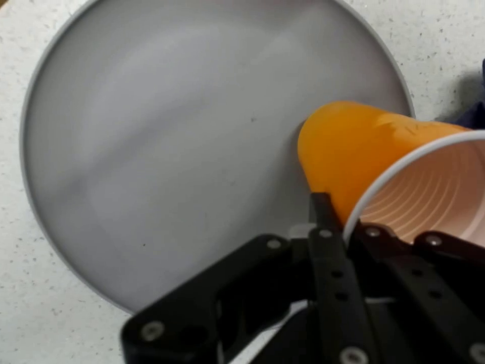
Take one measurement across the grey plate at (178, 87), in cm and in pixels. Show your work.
True span ≈ 24.6 cm
Edges: (30, 200), (367, 25)
Span in the image = √((367 - 30)² + (200 - 25)²) = 380 px
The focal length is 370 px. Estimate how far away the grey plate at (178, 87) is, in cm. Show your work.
Distance = focal length · true span / span in the image = 370 · 24.6 / 380 = 24.0 cm
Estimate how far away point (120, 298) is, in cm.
28.4
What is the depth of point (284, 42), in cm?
23.4
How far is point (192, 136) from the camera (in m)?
0.253
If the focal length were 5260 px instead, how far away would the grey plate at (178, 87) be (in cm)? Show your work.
Distance = focal length · true span / span in the image = 5260 · 24.6 / 380 = 340.5 cm
